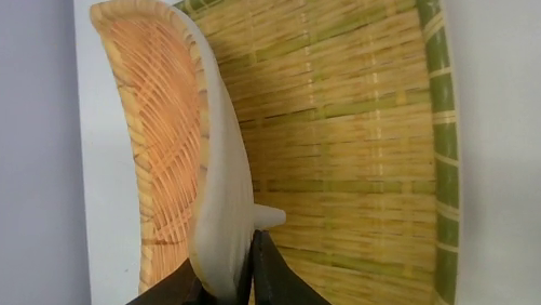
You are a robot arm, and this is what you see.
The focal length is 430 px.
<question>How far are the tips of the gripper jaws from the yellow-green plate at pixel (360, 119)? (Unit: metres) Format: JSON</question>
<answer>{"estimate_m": 0.075}</answer>
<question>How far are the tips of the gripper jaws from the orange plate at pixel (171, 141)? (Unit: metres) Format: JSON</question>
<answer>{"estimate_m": 0.121}</answer>
